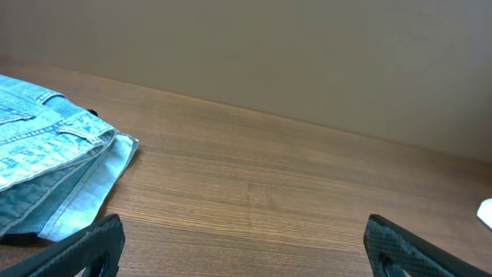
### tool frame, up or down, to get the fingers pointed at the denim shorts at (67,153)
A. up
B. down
B

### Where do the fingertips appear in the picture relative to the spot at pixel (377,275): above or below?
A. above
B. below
A

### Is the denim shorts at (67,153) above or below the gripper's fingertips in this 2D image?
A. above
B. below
A

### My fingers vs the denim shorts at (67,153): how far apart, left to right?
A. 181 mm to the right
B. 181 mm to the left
B

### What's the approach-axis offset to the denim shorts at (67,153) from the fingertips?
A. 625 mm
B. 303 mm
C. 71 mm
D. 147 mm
D

